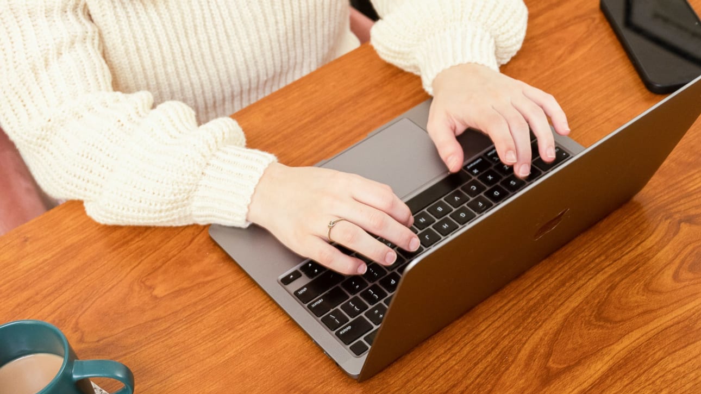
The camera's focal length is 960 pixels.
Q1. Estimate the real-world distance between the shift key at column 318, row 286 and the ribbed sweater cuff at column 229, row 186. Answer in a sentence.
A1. The actual distance between the shift key at column 318, row 286 and the ribbed sweater cuff at column 229, row 186 is close to 109 mm.

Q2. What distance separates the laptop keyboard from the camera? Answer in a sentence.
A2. From the look of it, the laptop keyboard is 675 mm from the camera.

